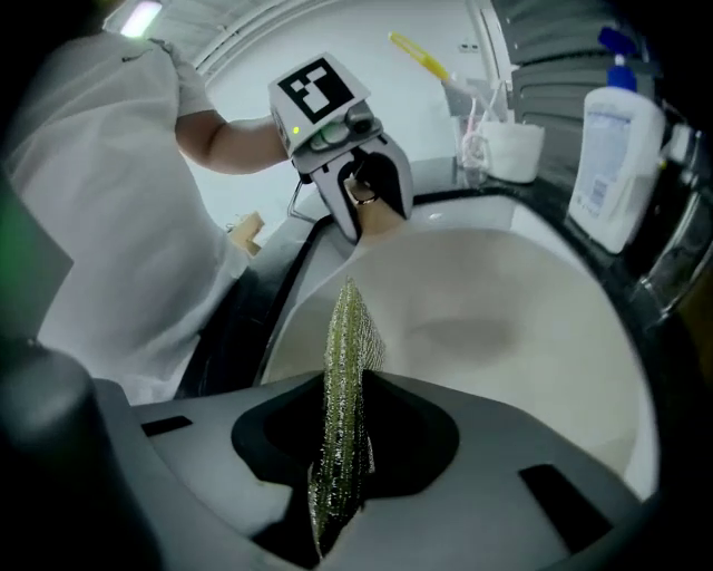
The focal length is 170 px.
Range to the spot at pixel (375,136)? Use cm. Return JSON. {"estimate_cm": 14.9}
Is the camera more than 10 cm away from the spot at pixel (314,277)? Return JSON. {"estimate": true}
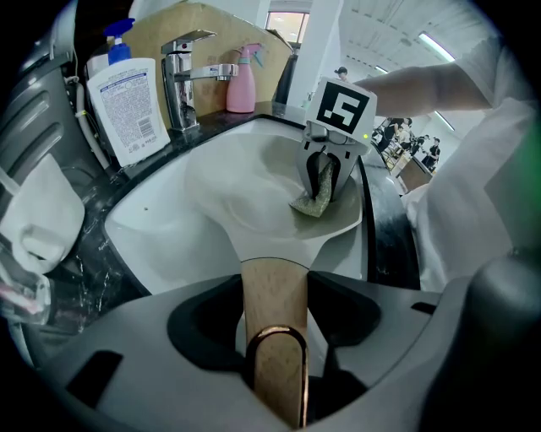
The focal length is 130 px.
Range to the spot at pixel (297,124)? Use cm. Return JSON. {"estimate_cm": 32.1}
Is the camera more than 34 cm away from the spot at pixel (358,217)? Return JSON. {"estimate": false}
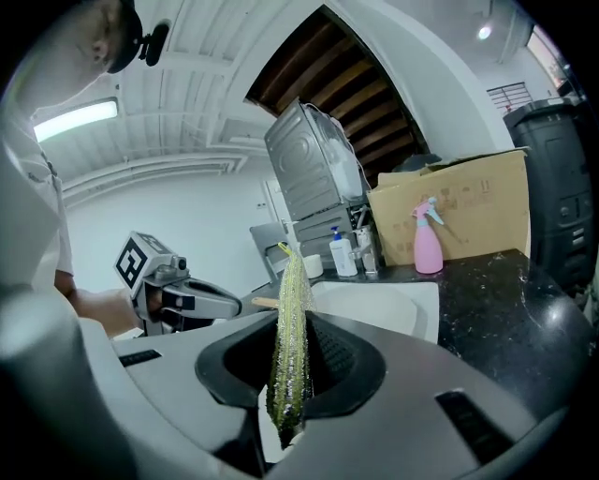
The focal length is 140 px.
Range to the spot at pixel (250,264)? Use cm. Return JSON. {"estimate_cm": 226.6}
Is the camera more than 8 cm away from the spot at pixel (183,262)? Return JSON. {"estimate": true}
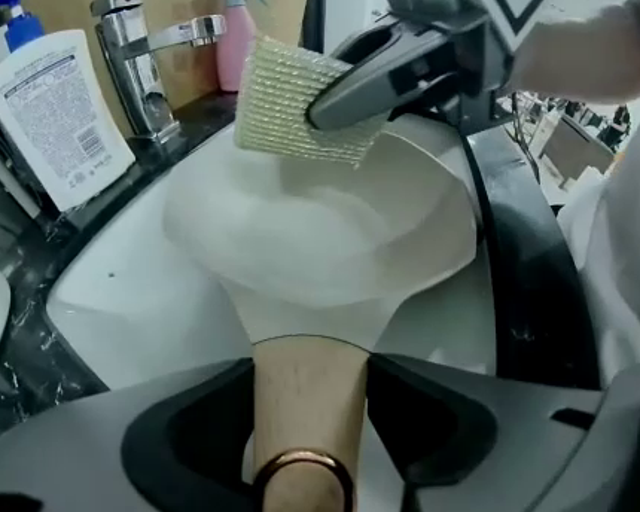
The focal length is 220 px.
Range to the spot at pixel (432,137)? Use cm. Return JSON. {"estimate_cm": 27.0}
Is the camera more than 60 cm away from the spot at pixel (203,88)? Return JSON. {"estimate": false}
